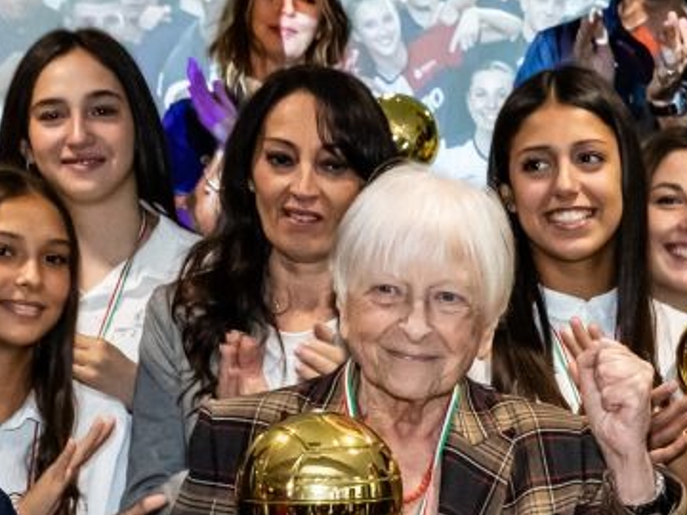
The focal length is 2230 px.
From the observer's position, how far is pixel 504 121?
401 cm

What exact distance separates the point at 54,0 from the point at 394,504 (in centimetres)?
584

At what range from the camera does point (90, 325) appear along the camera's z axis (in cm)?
423

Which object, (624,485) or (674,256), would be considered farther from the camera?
(674,256)

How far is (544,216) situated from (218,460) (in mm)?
1175

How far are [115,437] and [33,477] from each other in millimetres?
212

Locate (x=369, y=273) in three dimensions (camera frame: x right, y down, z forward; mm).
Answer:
(33, 21, 2812)

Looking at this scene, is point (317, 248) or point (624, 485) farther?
point (317, 248)

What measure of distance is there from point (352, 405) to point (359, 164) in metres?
1.02

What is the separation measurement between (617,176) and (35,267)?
3.31 feet

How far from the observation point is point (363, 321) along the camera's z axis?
282 cm

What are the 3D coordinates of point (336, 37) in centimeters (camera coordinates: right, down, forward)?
(-1, -51, 524)

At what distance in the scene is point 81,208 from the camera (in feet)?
14.5

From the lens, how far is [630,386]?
2.63 m

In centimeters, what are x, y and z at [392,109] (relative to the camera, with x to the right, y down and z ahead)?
(11, -33, 499)

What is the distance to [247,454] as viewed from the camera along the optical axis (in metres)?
2.68

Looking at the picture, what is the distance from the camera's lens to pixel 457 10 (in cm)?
809

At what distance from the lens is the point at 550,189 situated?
3.83 meters

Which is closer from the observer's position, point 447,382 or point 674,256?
point 447,382

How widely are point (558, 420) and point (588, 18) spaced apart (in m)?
2.28

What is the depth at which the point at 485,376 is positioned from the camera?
3.54m
